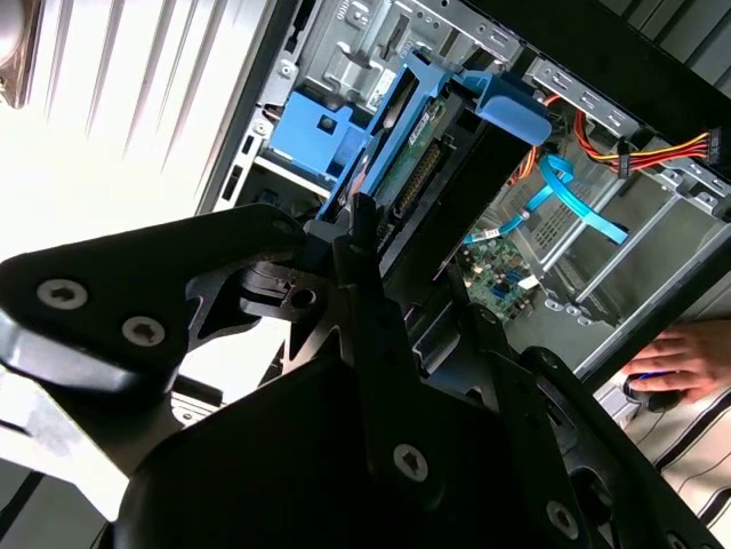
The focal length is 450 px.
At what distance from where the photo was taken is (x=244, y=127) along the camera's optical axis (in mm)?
281

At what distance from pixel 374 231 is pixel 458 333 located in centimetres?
3.8

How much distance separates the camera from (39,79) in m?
0.42

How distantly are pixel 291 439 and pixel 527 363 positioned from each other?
0.08 metres

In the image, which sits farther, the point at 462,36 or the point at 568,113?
the point at 568,113

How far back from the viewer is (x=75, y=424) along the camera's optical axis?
63 millimetres

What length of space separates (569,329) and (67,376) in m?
0.46

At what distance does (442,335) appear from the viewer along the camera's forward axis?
132mm

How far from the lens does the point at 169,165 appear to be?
46.9 cm

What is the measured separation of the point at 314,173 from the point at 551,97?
0.626 ft

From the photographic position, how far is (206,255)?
0.09 meters

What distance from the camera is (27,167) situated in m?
0.47

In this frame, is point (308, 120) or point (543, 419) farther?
point (308, 120)

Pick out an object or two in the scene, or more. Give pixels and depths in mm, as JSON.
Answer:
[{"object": "disk", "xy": [428, 173], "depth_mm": 134}]

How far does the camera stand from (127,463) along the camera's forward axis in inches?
2.41

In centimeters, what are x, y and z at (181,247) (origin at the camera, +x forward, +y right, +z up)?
(8.8, -3.6, 0.5)

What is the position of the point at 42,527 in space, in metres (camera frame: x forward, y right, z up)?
(1.419, -1.019, -0.810)

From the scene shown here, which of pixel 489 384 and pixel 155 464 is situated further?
pixel 489 384
